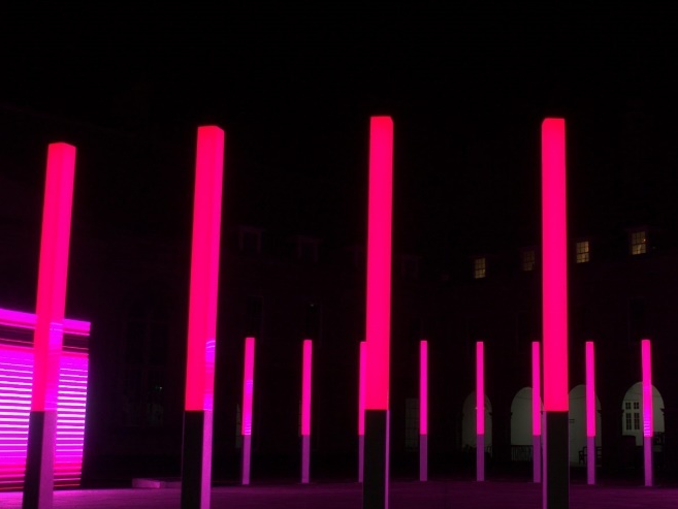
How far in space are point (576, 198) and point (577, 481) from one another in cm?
2040

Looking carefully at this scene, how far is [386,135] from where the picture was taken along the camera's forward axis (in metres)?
9.82

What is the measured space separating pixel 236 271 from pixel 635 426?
18934 millimetres

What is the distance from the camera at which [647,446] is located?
26.5 m

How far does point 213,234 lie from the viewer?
9966 millimetres

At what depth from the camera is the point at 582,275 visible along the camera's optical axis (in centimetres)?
4601

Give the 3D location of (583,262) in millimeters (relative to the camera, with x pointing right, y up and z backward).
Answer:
(11010, -369, -45985)

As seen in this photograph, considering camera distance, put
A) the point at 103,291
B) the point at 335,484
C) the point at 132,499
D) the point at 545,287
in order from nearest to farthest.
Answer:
1. the point at 545,287
2. the point at 132,499
3. the point at 335,484
4. the point at 103,291

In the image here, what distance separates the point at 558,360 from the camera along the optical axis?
9163mm

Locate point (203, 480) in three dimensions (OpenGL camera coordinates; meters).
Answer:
(-1.23, -2.07, -9.68)

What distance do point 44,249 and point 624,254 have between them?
37.1 metres

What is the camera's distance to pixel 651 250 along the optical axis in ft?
143

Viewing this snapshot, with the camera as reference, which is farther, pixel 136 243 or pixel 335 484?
pixel 136 243

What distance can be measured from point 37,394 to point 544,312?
5.01m

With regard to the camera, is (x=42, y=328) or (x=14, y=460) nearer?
(x=42, y=328)

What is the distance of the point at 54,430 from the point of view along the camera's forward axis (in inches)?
413

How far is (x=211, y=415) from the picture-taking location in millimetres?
9836

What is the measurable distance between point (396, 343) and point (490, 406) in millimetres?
5635

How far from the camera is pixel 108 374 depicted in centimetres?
4393

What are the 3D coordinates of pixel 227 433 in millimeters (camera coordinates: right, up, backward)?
(-4778, -7740, -45645)

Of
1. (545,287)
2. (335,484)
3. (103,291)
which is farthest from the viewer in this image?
(103,291)

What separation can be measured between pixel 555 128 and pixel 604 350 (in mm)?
36932

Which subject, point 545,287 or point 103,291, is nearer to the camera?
point 545,287
